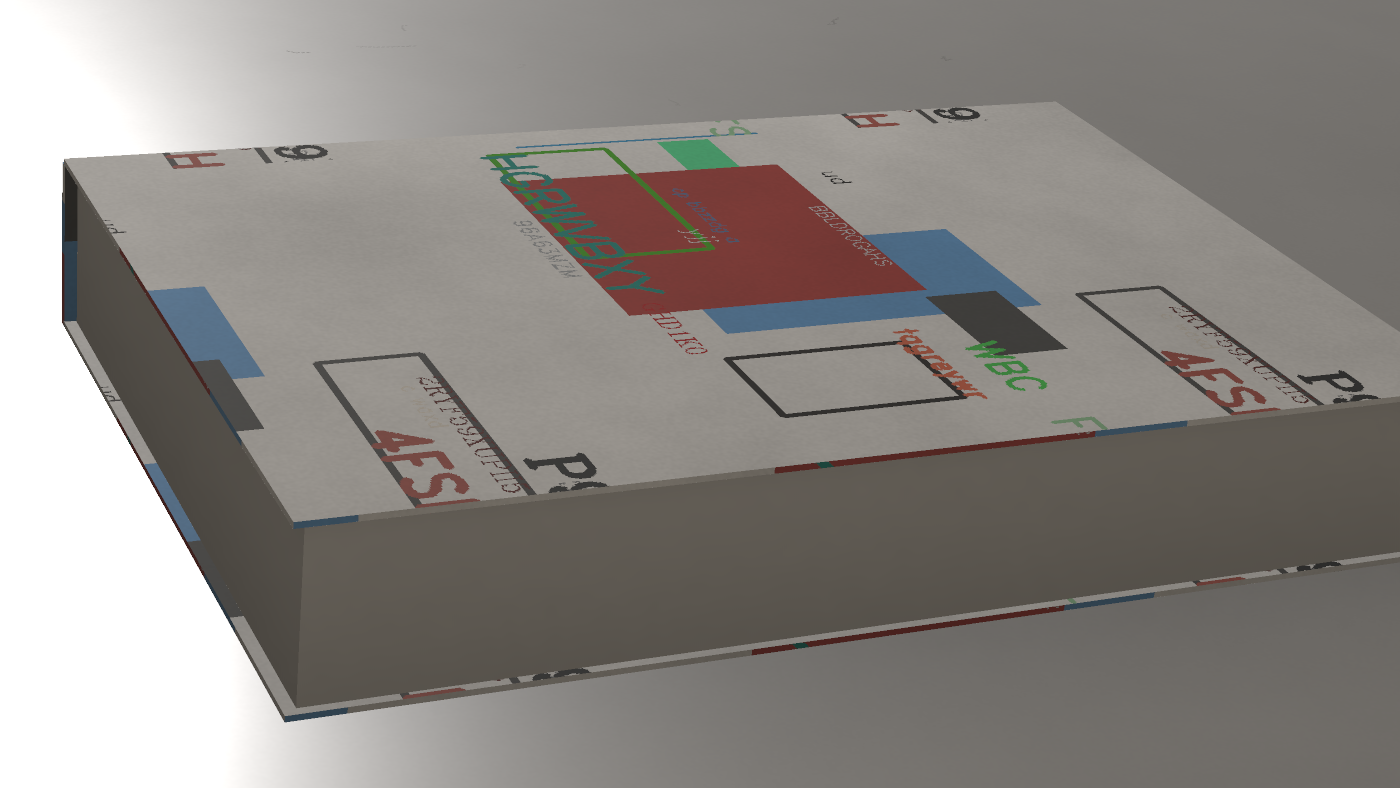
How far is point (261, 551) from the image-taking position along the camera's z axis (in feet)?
1.267

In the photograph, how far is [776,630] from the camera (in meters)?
0.406

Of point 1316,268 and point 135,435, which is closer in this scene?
point 135,435

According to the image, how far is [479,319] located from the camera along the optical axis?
1.400 ft

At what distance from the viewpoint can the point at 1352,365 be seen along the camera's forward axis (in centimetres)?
44.4

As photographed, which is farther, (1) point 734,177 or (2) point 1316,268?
(2) point 1316,268

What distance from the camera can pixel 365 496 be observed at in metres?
0.372

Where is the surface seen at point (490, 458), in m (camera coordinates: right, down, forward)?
(-0.029, 0.009, 0.385)

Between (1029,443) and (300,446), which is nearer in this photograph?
(300,446)

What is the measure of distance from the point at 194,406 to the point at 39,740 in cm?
6.4

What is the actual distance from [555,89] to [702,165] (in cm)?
12.7

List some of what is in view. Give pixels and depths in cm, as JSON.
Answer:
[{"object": "book", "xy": [711, 390], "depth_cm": 41.2}]

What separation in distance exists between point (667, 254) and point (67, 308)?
0.105 m

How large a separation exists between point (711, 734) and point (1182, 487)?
89mm

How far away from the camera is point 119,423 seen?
17.68 inches

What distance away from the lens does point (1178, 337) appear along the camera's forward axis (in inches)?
17.62

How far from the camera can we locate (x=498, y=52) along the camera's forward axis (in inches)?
24.98

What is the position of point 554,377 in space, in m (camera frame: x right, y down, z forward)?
(-0.021, -0.002, 0.411)
